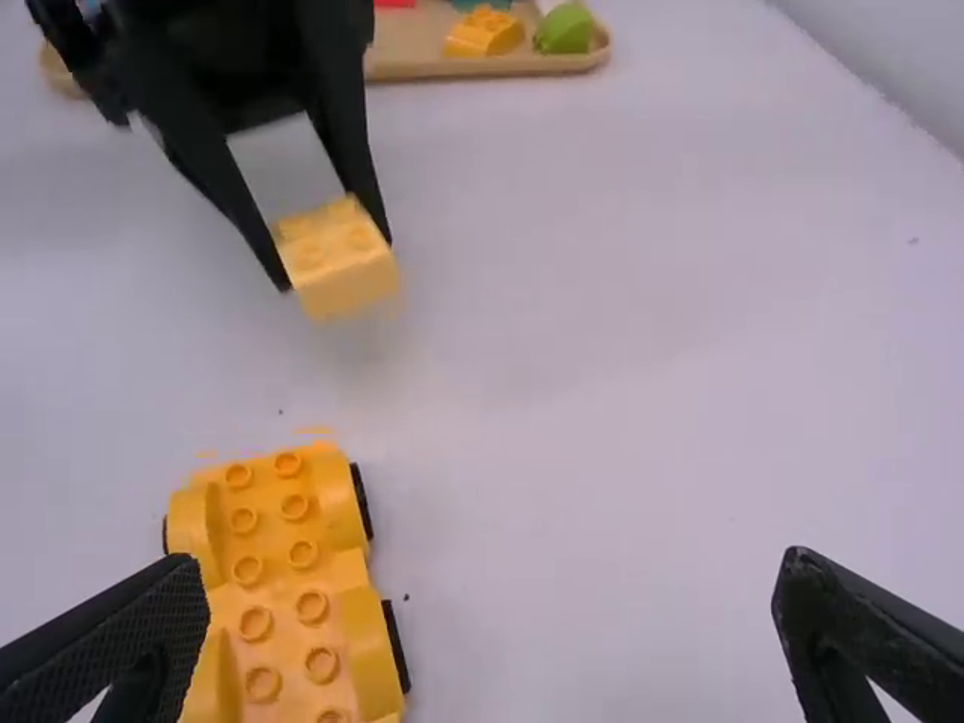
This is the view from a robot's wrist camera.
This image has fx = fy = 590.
Operator: From the fingertips, how would one move along the gripper's axes to arrive at the held block @ [336, 259]?
a) right 47 millimeters, down 23 millimeters and forward 111 millimeters b) left 47 millimeters, down 23 millimeters and forward 111 millimeters c) right 47 millimeters, up 23 millimeters and forward 111 millimeters d) left 47 millimeters, up 23 millimeters and forward 111 millimeters
Robot: d
